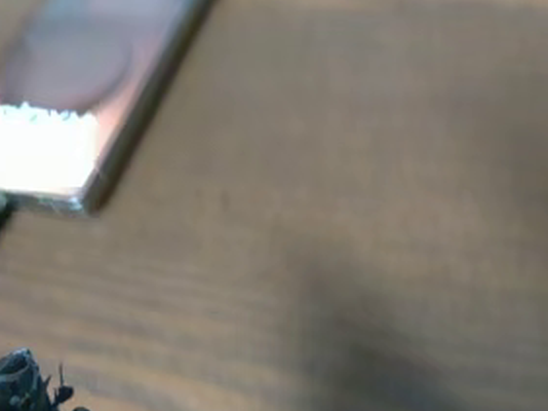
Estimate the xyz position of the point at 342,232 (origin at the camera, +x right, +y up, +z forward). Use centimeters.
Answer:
(2.2, -0.8, 19.9)

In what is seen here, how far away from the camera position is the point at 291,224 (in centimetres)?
20.5

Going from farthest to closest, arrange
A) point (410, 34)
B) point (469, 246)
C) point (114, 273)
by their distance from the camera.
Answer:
1. point (410, 34)
2. point (114, 273)
3. point (469, 246)

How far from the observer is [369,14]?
0.248 meters

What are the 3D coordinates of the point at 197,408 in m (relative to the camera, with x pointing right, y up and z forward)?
(-0.020, -0.056, 0.182)

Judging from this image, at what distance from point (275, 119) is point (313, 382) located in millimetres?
96

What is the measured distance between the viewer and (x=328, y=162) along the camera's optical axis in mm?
215

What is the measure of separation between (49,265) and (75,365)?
38 millimetres

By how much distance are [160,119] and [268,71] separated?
45 mm

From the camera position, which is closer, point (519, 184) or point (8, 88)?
point (519, 184)

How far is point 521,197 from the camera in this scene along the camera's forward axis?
0.623ft

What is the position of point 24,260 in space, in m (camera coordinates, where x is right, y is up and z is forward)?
(-0.082, -0.018, 0.222)

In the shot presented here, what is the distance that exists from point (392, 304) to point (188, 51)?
0.138m

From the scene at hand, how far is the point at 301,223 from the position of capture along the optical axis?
0.671 ft

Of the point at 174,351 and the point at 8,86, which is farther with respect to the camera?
the point at 8,86

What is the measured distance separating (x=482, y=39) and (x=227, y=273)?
12.7 centimetres

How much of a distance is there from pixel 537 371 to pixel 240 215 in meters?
0.102

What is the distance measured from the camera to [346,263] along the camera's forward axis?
0.193 metres

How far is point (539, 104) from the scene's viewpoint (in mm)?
207

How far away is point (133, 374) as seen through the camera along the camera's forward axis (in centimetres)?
19.1

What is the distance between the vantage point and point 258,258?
0.202 meters

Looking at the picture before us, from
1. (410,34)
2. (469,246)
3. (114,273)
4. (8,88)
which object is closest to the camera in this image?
(469,246)
